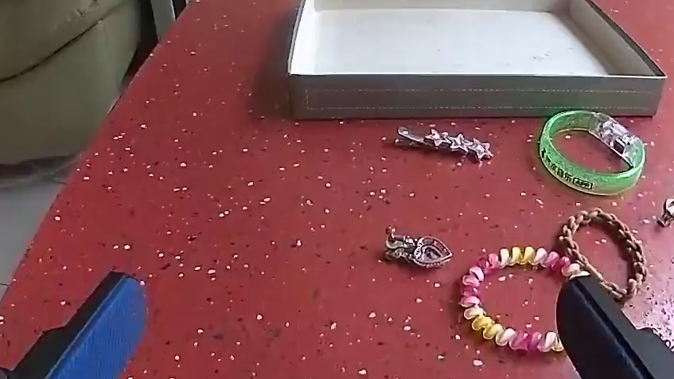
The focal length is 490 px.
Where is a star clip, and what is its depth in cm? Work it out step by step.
Location: (445, 143)
Opposite edges: (396, 132), (491, 152)
Span in the image = √((491 − 396)² + (152 − 132)²) = 97 px
True span ≈ 6.2 cm
Distance from the camera = focal length × true span ÷ span in the image = 490 × 6.2 ÷ 97 = 31.3 cm
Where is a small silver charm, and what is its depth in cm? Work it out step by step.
Location: (419, 250)
Opposite edges: (384, 243), (450, 258)
Span in the image = √((450 − 384)² + (258 − 243)²) = 68 px
True span ≈ 3.4 cm
Distance from the camera = focal length × true span ÷ span in the image = 490 × 3.4 ÷ 68 = 24.5 cm
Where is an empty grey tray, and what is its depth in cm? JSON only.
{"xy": [471, 101], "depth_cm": 33.0}
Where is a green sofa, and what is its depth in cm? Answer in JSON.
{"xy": [1, 61], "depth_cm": 84.3}
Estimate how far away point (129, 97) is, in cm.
38.7
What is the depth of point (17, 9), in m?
0.831
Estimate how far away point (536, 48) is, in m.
0.422
